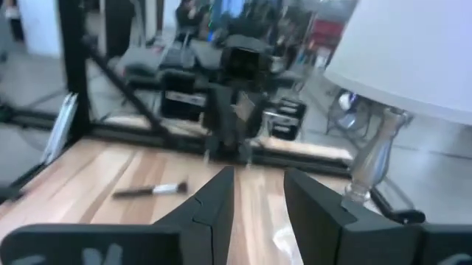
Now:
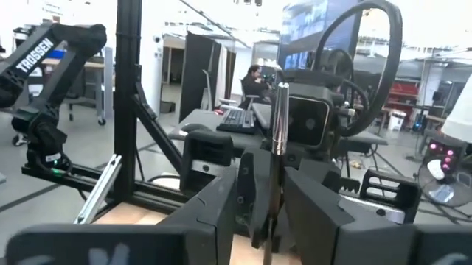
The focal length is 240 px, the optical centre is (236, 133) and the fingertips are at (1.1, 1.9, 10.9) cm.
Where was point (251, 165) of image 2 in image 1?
[213, 96]
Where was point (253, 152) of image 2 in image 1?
[215, 87]
